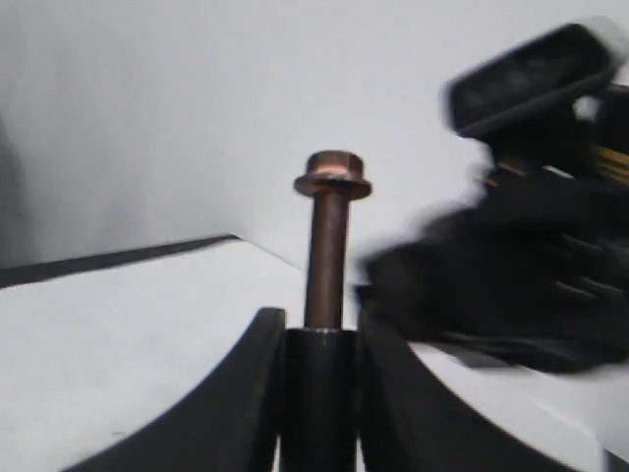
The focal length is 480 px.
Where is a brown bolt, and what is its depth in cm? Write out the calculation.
Location: (332, 179)
Endpoints: (332, 150), (332, 327)
Apparent span = 327 − 150 = 177 px
True span ≈ 4.4 cm
Distance = focal length × true span ÷ apparent span = 480 × 4.4 ÷ 177 = 11.9 cm
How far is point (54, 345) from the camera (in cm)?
46.3
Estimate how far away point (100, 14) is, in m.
1.02
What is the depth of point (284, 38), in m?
0.79
